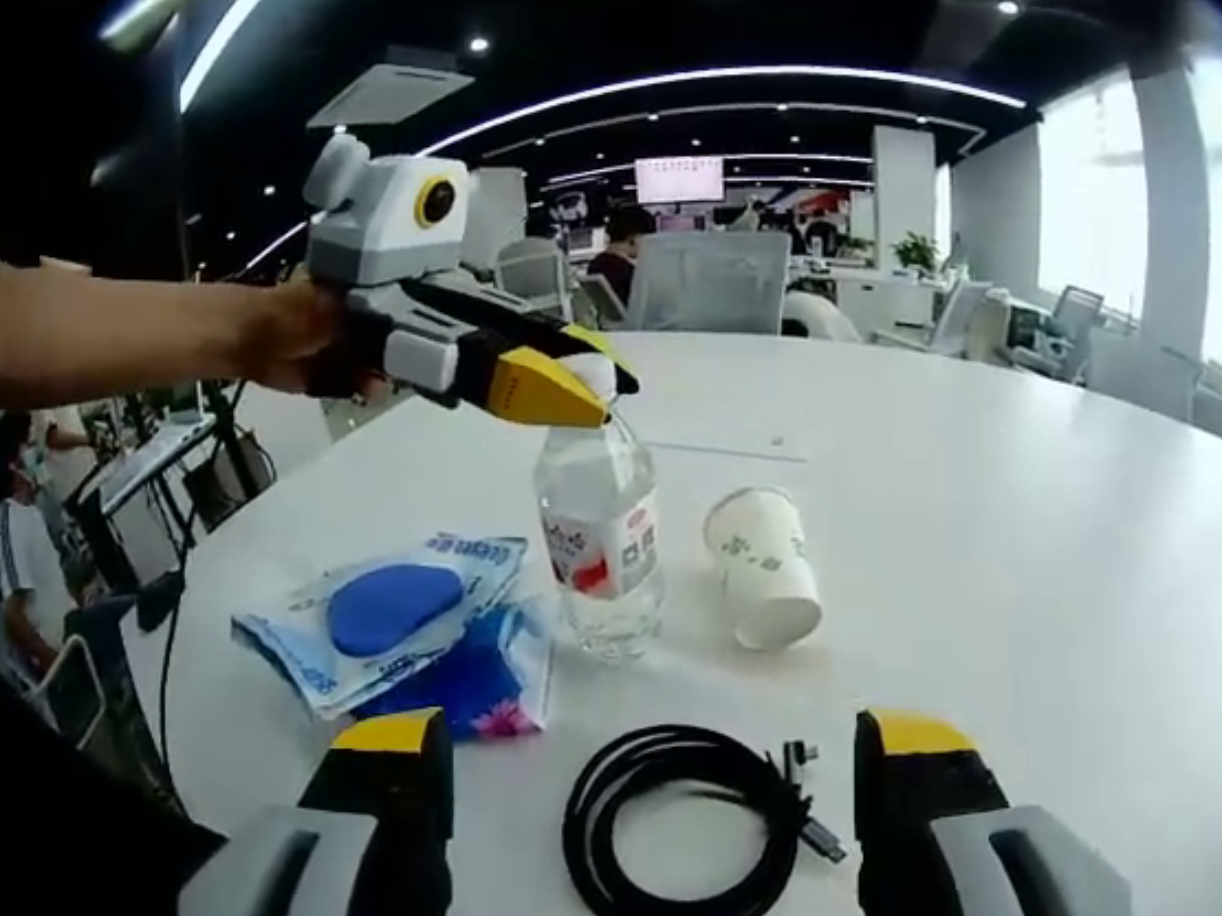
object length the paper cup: 10.2 cm.
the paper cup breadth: 5.3 cm.
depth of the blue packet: 26.4 cm.
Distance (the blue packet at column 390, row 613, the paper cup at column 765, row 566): 23.3 cm.
